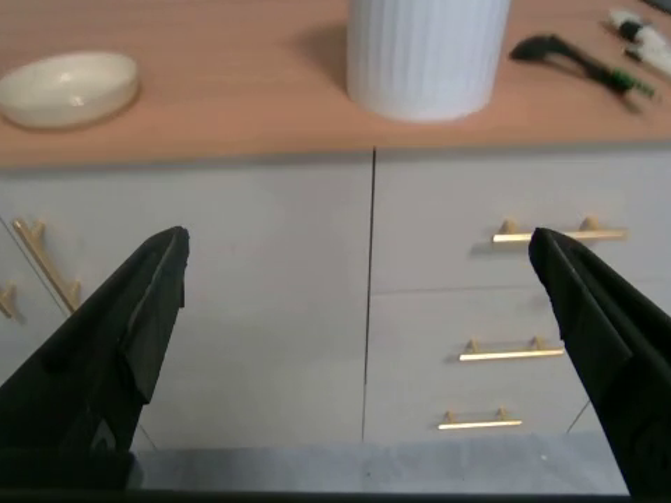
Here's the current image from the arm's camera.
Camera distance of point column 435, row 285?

roughly 50.4 centimetres

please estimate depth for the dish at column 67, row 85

roughly 41.5 centimetres

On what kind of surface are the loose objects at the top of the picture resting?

They are resting on a light brown, wood-toned countertop.

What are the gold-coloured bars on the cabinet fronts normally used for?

They are handles used for pulling open the drawers and doors.

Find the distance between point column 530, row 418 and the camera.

roughly 75.0 centimetres

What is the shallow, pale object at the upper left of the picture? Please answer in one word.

Dish

